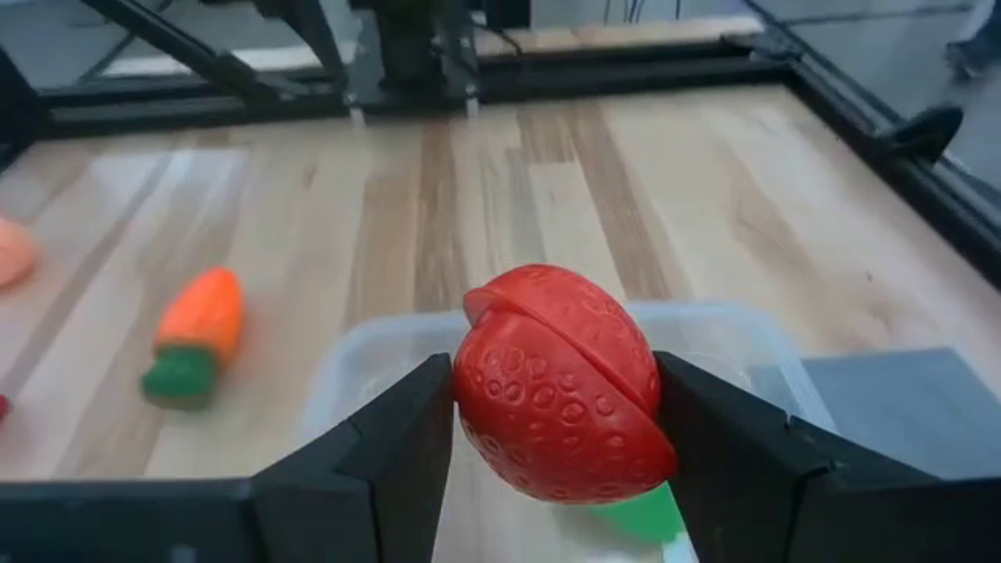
What width must the gripper clear to close on the red strawberry, in millimeters?
I'd put it at 38 millimetres.
